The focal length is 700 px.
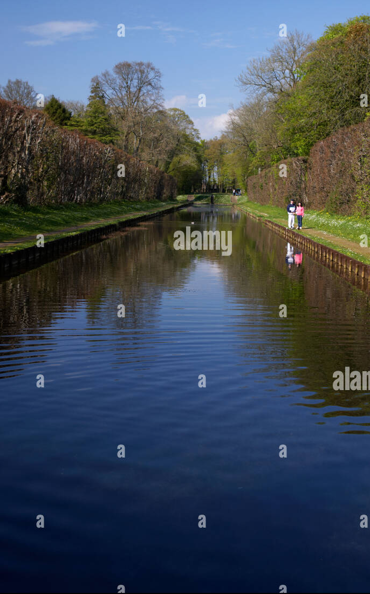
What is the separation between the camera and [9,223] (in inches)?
1005

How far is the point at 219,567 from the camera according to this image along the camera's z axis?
383 centimetres

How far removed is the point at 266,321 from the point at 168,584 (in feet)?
23.9

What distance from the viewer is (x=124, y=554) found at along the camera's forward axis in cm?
395

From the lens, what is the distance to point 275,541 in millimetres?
4068

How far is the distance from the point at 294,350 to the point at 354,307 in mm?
3861

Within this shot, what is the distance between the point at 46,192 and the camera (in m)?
37.5

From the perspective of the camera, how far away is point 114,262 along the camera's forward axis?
19.0m

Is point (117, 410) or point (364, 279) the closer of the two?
point (117, 410)

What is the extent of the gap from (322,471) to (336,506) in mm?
558

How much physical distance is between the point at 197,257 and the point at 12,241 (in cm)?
555

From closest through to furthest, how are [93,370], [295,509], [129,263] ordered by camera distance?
[295,509], [93,370], [129,263]

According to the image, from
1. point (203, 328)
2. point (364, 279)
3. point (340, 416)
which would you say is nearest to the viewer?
point (340, 416)

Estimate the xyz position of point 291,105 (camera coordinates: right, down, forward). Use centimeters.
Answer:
(786, -1414, 5132)

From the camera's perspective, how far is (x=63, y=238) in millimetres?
23250

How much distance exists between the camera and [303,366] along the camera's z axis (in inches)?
316

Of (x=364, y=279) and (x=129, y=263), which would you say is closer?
(x=364, y=279)

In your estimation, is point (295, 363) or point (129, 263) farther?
point (129, 263)

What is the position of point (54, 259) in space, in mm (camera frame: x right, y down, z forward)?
(-3619, -1034, 19571)

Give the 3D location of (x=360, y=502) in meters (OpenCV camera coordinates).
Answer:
(1.12, 1.31, 4.53)

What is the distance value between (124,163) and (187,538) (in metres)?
56.6

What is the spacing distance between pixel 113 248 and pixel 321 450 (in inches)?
733

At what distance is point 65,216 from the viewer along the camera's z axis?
113 feet
